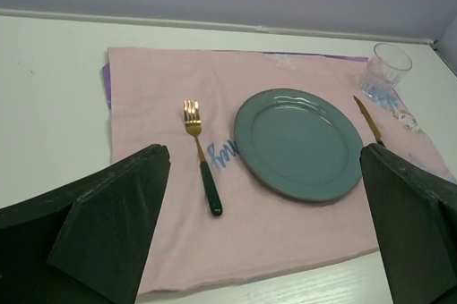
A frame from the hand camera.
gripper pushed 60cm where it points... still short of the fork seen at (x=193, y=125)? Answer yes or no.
No

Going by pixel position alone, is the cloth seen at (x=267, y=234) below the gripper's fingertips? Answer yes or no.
Yes.

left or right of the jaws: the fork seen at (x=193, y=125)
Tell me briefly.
I'm going with left.

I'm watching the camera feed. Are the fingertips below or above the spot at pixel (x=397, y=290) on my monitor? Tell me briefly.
The fingertips appear above the spot at pixel (x=397, y=290) in the photo.

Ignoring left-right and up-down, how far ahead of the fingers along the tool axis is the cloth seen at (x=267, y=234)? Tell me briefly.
I'd say 7.9cm.

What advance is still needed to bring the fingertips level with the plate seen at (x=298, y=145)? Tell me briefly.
23.1cm in the pointing direction.

